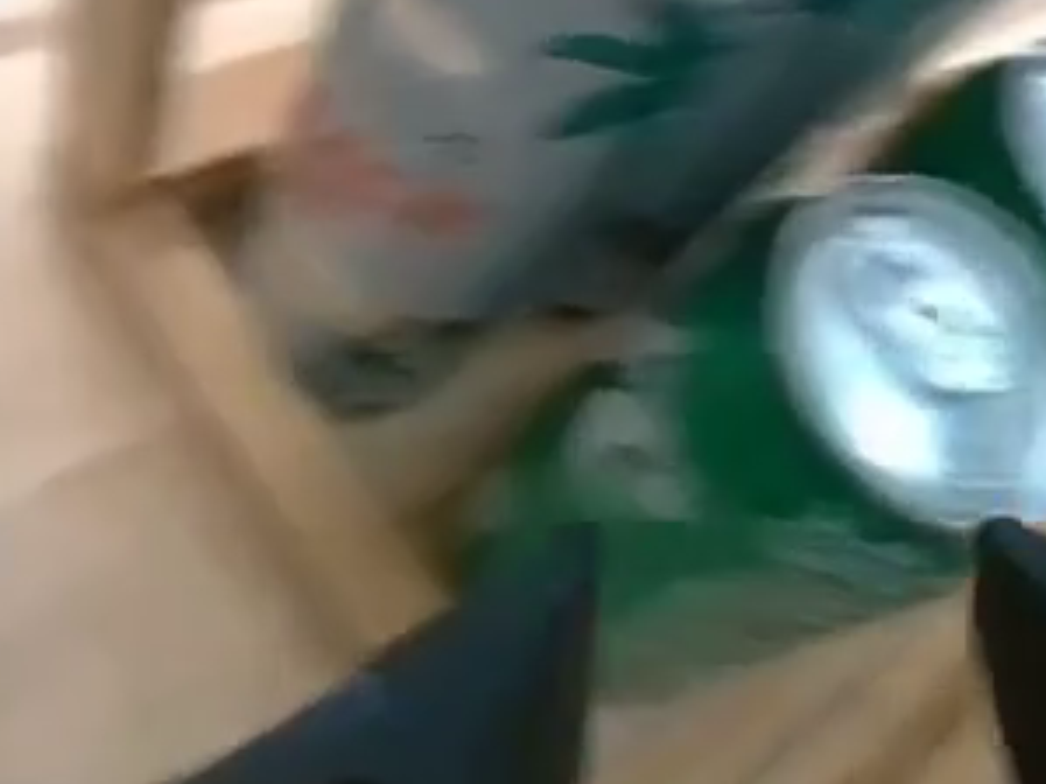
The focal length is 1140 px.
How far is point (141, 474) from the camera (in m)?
0.219
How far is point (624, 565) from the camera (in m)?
0.189
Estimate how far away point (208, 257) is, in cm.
23.0
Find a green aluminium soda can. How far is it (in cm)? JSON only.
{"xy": [844, 407], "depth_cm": 14.7}
